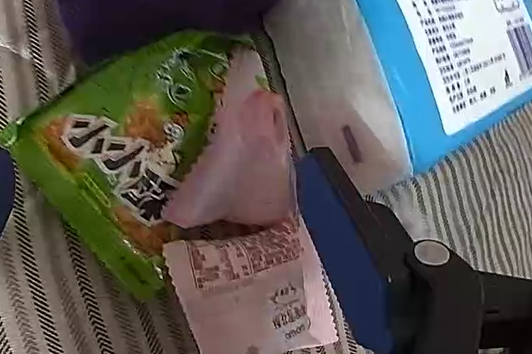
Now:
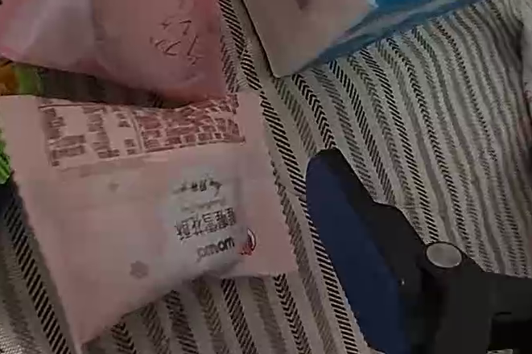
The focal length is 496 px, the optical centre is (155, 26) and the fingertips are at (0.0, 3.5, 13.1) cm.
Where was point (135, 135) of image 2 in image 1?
[247, 262]
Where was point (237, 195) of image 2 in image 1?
[305, 293]
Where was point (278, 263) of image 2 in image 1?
[326, 336]
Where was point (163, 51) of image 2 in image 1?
[267, 204]
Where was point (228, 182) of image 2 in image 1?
[301, 286]
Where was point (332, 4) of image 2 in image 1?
[379, 165]
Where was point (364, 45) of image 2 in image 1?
[394, 185]
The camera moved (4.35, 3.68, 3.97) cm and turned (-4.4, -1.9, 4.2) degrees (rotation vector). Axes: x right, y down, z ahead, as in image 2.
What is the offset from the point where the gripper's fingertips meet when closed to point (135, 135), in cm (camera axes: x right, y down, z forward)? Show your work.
Same point in image 1: (247, 262)
Lens distortion: too large to triangulate
Depth by eye ≈ 10.7 cm
Right of the camera = (x − centre x) × depth / focal length = (135 − 155) × 10.7 / 496 = -0.4 cm
Down from the camera = (y − centre y) × depth / focal length = (135 − 26) × 10.7 / 496 = 2.4 cm
Offset = (right, down, depth) − fingertips = (-0.4, 2.4, 10.7) − (0.0, 3.5, 13.1) = (-0.4, -1.1, -2.4) cm
Would the fingertips close on that exact spot? maybe
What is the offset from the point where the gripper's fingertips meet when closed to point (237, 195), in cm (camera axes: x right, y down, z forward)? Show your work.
Same point in image 1: (305, 293)
Lens distortion: too large to triangulate
Depth by eye ≈ 11.3 cm
Right of the camera ≈ 2.0 cm
Down from the camera ≈ 4.0 cm
Offset = (right, down, depth) − fingertips = (2.0, 4.0, 11.3) − (0.0, 3.5, 13.1) = (2.0, 0.5, -1.8) cm
Would the fingertips close on that exact spot? yes
